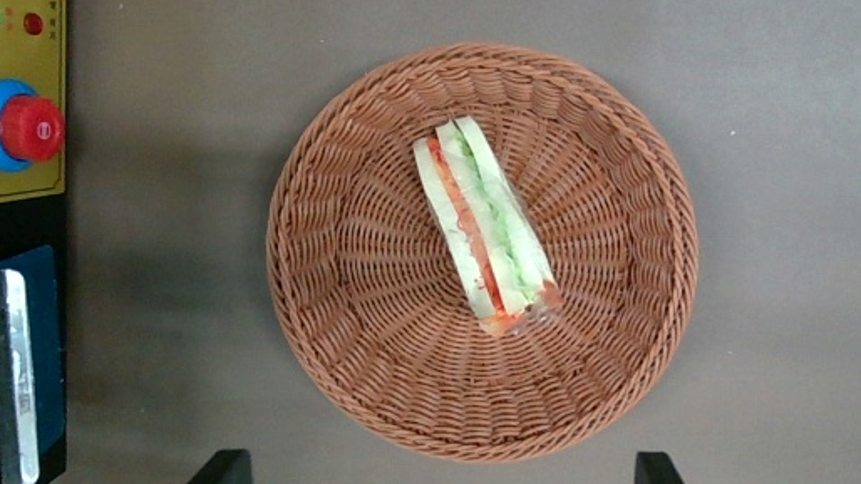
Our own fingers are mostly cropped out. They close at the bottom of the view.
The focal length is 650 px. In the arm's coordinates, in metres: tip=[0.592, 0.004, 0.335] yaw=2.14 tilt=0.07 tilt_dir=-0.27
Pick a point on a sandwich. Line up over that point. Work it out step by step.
Sandwich: at (484, 228)
Where the gripper would land: (495, 254)
Offset right in the picture ≈ -0.007 m
Offset up in the picture ≈ 0.015 m
Picture right, in the arm's axes = (cos(yaw), sin(yaw)) = (cos(2.14), sin(2.14)) = (-0.539, 0.842)
Picture up, in the arm's axes = (-sin(yaw), cos(yaw)) = (-0.842, -0.539)
Move = offset right × picture right + offset up × picture up = -0.007 × (-0.539, 0.842) + 0.015 × (-0.842, -0.539) = (-0.009, -0.014) m
New position = tip + move = (0.592, 0.004) + (-0.009, -0.014) = (0.583, -0.010) m
Distance to move = √((-0.009)² + (-0.014)²) = 0.017 m
Already lined up (within 0.02 m)? 0.017 < 0.02, so yes
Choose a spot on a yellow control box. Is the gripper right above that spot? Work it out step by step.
Yellow control box: at (9, 27)
Where the gripper would land: (495, 254)
Offset right in the picture ≈ -0.301 m
Offset up in the picture ≈ 0.142 m
Picture right, in the arm's axes = (cos(yaw), sin(yaw)) = (cos(2.14), sin(2.14)) = (-0.539, 0.842)
Picture up, in the arm's axes = (-sin(yaw), cos(yaw)) = (-0.842, -0.539)
Move = offset right × picture right + offset up × picture up = -0.301 × (-0.539, 0.842) + 0.142 × (-0.842, -0.539) = (0.043, -0.330) m
New position = tip + move = (0.592, 0.004) + (0.043, -0.330) = (0.635, -0.326) m
Distance to move = √(0.043² + (-0.330)²) = 0.333 m
Lined up (within 0.02 m)? 0.333 ≥ 0.02, so no
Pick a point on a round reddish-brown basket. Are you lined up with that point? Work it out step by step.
Round reddish-brown basket: at (342, 327)
Where the gripper would land: (495, 254)
Offset right in the picture ≈ -0.119 m
Offset up in the picture ≈ -0.070 m
Picture right, in the arm's axes = (cos(yaw), sin(yaw)) = (cos(2.14), sin(2.14)) = (-0.539, 0.842)
Picture up, in the arm's axes = (-sin(yaw), cos(yaw)) = (-0.842, -0.539)
Move = offset right × picture right + offset up × picture up = -0.119 × (-0.539, 0.842) + (-0.070) × (-0.842, -0.539) = (0.123, -0.062) m
New position = tip + move = (0.592, 0.004) + (0.123, -0.062) = (0.715, -0.058) m
Distance to move = √(0.123² + (-0.062)²) = 0.138 m
Lined up (within 0.02 m)? 0.138 ≥ 0.02, so no
